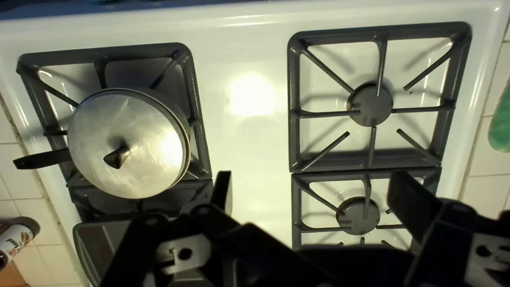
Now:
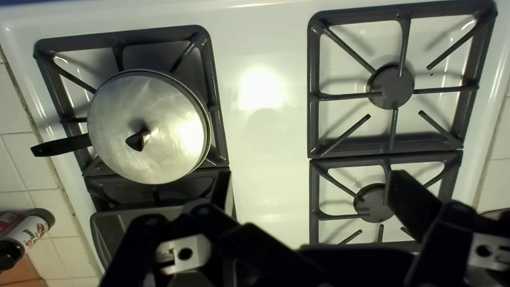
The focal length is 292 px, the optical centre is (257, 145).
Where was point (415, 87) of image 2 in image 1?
[393, 105]
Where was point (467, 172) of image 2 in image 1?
[445, 188]
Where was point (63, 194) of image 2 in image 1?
[48, 203]
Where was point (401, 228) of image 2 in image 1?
[382, 241]
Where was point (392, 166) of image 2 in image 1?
[372, 180]
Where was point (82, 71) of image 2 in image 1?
[66, 85]
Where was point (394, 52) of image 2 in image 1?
[374, 71]
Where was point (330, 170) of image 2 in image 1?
[311, 184]
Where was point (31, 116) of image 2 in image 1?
[16, 127]
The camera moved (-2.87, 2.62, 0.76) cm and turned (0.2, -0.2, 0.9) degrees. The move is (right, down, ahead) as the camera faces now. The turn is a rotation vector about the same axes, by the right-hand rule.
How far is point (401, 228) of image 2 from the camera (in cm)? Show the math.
Same point in image 1: (382, 241)
Lens distortion: small
Corrected for the turn = (382, 241) rotated by (-0.2, 0.2, -0.9) degrees = (385, 240)
Shift in x = 385 - 401 = -16 px
Pixels from centre = 385 - 257 = 128 px
Depth = (focal length * move right - pixels from centre * move ahead) / shift = (292 * (-2.87) - 128 * 0.76) / (-16) = (-838.04 - 97.28) / (-16) = -935.32 / (-16) = 58.5 cm
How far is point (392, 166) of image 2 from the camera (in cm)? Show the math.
Same point in image 1: (372, 180)
Lens distortion: small
Corrected for the turn = (372, 180) rotated by (-0.2, 0.2, -0.9) degrees = (374, 179)
Shift in x = 374 - 392 = -18 px
Pixels from centre = 374 - 257 = 117 px
Depth = (focal length * move right - pixels from centre * move ahead) / shift = (292 * (-2.87) - 117 * 0.76) / (-18) = (-838.04 - 88.92) / (-18) = -926.96 / (-18) = 51.5 cm
